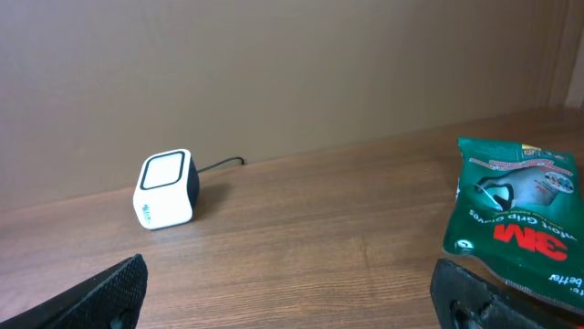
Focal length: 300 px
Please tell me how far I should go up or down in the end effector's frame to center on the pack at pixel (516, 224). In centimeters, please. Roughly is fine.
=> 11 cm down
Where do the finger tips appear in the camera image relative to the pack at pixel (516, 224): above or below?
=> below
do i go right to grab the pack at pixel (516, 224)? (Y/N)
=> Y
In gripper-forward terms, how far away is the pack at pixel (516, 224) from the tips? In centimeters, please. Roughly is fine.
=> 17 cm
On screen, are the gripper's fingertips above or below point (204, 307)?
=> above
